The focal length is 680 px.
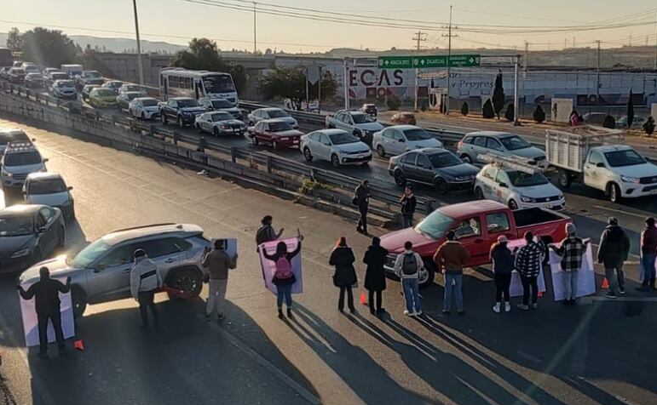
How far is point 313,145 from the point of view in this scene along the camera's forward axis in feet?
98.5

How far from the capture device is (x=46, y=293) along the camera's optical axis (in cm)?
1124

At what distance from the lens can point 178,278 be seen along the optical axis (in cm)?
1360

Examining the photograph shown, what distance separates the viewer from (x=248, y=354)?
11157mm

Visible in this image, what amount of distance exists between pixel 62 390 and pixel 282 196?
14.7m

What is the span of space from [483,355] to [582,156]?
14.2 metres

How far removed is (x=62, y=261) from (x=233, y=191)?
12047mm

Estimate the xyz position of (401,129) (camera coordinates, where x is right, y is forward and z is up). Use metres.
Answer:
(3.25, 30.00, 3.23)

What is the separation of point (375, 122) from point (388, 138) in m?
5.48

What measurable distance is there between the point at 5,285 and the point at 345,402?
979cm

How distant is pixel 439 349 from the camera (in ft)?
36.2

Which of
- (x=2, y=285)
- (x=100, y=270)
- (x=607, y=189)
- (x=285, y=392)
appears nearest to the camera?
(x=285, y=392)

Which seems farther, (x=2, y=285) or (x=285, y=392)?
(x=2, y=285)

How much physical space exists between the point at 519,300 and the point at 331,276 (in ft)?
13.9

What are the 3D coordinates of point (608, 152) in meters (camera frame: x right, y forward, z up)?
(9.08, 21.76, 1.62)

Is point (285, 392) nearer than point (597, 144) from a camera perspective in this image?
Yes

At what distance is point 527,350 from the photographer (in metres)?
10.9

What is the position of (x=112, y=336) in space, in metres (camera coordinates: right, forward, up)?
(-3.85, 12.22, -2.40)

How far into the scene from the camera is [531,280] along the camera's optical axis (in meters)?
12.4

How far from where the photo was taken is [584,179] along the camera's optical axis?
2255 cm

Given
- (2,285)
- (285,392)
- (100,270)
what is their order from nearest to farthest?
(285,392) → (100,270) → (2,285)

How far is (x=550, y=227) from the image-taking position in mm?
15316

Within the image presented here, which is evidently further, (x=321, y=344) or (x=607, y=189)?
(x=607, y=189)
